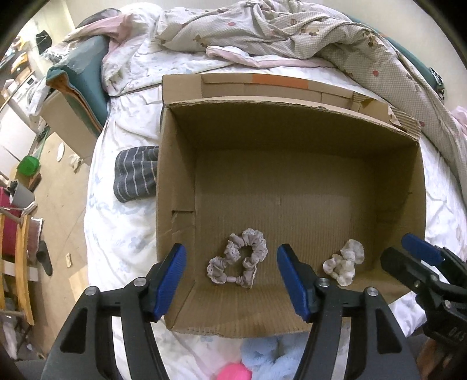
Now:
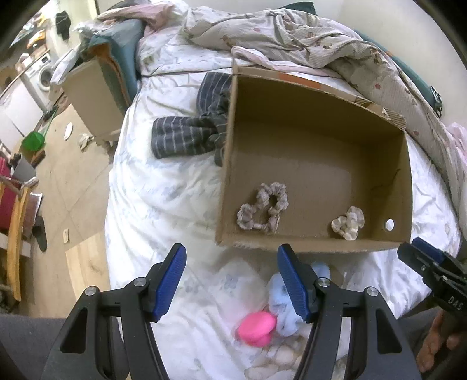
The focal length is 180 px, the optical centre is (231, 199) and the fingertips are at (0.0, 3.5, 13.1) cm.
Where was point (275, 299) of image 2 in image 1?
[248, 362]
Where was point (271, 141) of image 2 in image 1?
[242, 172]
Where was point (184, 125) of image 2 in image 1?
[145, 159]
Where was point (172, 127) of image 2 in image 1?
[133, 164]
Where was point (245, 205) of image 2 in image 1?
[215, 259]
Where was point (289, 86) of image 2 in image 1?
[248, 106]
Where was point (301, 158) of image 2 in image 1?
[284, 190]
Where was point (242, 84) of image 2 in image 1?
[180, 115]
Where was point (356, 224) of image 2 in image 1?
[353, 265]
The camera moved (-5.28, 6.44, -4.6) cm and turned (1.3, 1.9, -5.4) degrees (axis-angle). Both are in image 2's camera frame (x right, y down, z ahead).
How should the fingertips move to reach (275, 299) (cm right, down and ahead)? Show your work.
Same point in image 1: (248, 362)
Lens distortion: too large to triangulate
Estimated depth ≈ 16.9 cm
Right of the camera ≈ 4.8 cm
Down from the camera ≈ 10.9 cm
From the fingertips = (right, down, depth) - fingertips = (4.8, 10.9, 16.9) - (0.0, 3.5, 13.1) = (4.8, 7.4, 3.8) cm
If I closed now, would that point be between the fingertips? no
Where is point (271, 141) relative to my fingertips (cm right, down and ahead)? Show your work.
Same point in image 1: (242, 172)
Lens distortion: too large to triangulate
Estimated depth ≈ 26.8 cm
Right of the camera ≈ 6.2 cm
Down from the camera ≈ -9.1 cm
From the fingertips = (right, down, depth) - fingertips = (6.2, -9.1, 26.8) - (0.0, 3.5, 13.1) = (6.2, -12.6, 13.7) cm
If I closed now, would that point be between the fingertips? no
